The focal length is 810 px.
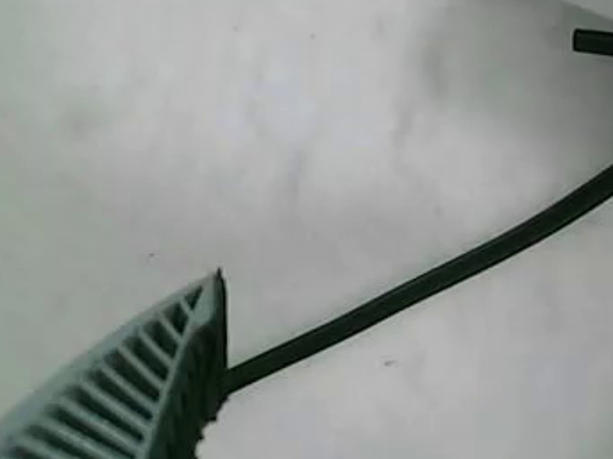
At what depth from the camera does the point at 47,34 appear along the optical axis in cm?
18.9

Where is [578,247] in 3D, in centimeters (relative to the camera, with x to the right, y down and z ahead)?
(5.6, 0.3, 17.2)

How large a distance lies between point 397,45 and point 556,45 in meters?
0.034

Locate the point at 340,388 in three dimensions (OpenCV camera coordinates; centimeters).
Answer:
(0.7, 3.3, 17.4)

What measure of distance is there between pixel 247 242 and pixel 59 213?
0.147ft

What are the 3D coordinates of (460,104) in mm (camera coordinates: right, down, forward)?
(34, -27, 177)

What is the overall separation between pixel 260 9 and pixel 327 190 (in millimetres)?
45

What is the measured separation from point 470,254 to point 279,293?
0.042m

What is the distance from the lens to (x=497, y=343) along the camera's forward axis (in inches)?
6.76

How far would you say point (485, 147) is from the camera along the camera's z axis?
175 mm

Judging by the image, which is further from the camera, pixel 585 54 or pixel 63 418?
pixel 585 54

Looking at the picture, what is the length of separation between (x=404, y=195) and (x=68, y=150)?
7.8 centimetres

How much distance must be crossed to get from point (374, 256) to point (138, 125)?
62 mm

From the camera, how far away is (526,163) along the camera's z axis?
6.86 inches

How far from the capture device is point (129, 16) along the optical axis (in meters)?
0.187

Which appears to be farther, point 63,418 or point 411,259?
point 411,259

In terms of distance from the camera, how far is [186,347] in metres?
0.107

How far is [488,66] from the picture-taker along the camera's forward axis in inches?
6.97

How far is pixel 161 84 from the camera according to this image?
18.5 cm

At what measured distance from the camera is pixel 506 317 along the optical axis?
0.172m

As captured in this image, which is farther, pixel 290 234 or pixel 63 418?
pixel 290 234
